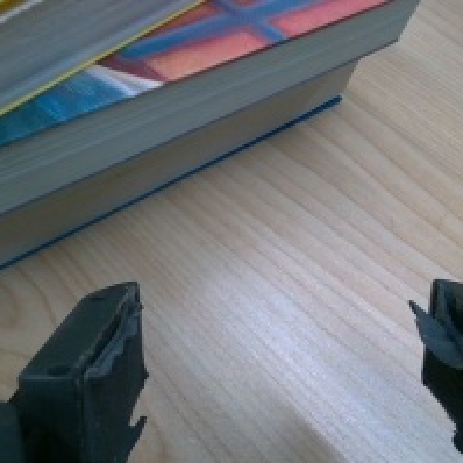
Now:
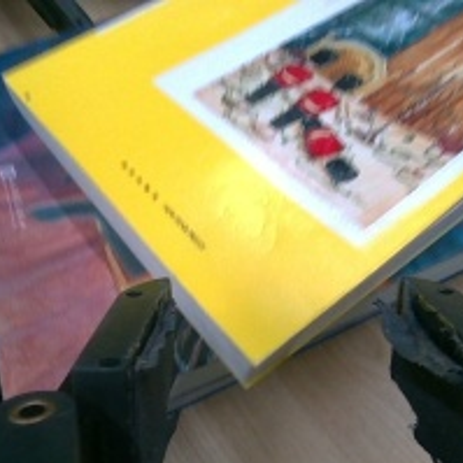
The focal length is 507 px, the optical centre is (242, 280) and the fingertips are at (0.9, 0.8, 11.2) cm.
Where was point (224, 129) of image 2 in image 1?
out of view
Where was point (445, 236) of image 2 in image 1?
[25, 105]
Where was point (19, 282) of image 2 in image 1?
out of view
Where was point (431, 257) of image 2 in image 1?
out of view
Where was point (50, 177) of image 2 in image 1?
out of view
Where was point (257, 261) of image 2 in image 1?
out of view
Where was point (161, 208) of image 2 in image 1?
out of view
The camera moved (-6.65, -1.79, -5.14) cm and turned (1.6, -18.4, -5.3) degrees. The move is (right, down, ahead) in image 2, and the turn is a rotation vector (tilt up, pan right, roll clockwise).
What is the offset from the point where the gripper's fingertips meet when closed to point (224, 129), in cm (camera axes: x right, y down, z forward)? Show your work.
In image 1: out of view, so can't triangulate
Depth ~ 15.9 cm
Right of the camera = (x - centre x) * depth / focal length = (224 - 242) * 15.9 / 507 = -0.6 cm
Down from the camera = (y - centre y) * depth / focal length = (129 - 280) * 15.9 / 507 = -4.7 cm
Offset = (right, down, depth) - fingertips = (-0.6, -4.7, 15.9) - (0.9, 0.8, 11.2) = (-1.5, -5.5, 4.7) cm
Between the fingers? no
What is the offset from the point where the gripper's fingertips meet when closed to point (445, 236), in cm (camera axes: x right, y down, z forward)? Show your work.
In image 1: (25, 105)
Lens distortion: small
Corrected for the turn = (25, 105) rotated by (-1.6, 18.4, 5.3) degrees = (215, 122)
Shift in x = 215 - 445 = -230 px
Pixels from centre = 215 - 242 = -27 px
Depth = (focal length * move right - pixels from centre * move ahead) / shift = (507 * (-6.65) - (-27) * (-5.14)) / (-230) = (-3371.55 - 138.78) / (-230) = -3510.33 / (-230) = 15.3 cm
Right of the camera = (x - centre x) * depth / focal length = (445 - 242) * 15.3 / 507 = 6.1 cm
Down from the camera = (y - centre y) * depth / focal length = (236 - 280) * 15.3 / 507 = -1.3 cm
Offset = (right, down, depth) - fingertips = (6.1, -1.3, 15.3) - (0.9, 0.8, 11.2) = (5.2, -2.1, 4.1) cm
Between the fingers? no
